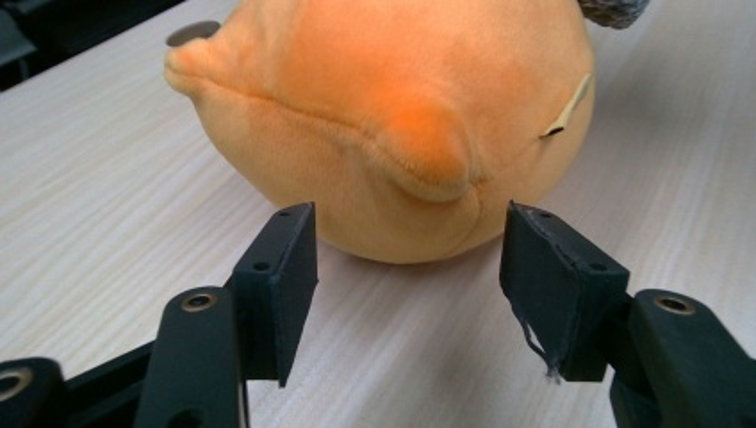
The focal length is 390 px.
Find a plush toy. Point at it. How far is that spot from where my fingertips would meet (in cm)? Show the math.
Where the fingertips would meet: at (411, 239), depth ≈ 11.4 cm
Plush toy: at (394, 111), depth ≈ 9.8 cm
Forward = object depth - fingertip depth = 9.8 - 11.4 = -1.6 cm
Right of the fingertips ≈ -0.5 cm
Down from the fingertips ≈ -3.4 cm
Total distance = sqrt(forward^2 + right^2 + down^2) = sqrt((-1.6)^2 + (-0.5)^2 + (-3.4)^2) = 3.8 cm
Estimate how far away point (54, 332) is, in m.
0.158
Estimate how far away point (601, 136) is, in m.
0.184
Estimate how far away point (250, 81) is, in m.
0.097
